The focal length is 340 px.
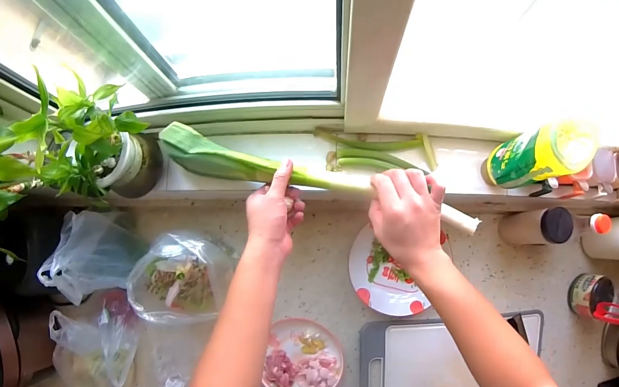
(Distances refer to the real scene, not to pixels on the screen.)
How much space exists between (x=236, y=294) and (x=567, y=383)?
832 mm

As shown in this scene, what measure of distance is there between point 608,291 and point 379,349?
53.9 centimetres

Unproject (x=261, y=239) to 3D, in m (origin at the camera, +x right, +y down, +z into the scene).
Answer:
(-0.063, 0.060, 0.443)

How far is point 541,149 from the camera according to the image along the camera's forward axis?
32.2cm

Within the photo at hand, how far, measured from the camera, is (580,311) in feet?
1.819

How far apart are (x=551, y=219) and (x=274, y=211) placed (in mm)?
451

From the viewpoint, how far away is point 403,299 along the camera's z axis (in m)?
0.623

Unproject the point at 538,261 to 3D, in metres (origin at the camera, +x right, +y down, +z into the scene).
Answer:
(0.518, 0.150, 0.634)

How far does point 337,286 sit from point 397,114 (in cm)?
36.3

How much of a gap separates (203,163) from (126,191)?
0.151 meters

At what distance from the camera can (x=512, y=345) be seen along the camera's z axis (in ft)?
1.102

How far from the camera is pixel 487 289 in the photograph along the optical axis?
64.0cm

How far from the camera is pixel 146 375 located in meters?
0.650

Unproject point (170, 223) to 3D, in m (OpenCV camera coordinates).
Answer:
(-0.319, 0.064, 0.730)

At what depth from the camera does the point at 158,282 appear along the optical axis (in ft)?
1.841

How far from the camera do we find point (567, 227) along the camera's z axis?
46.1 cm

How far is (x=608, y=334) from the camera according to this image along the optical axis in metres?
0.547

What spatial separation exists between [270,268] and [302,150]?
0.678ft
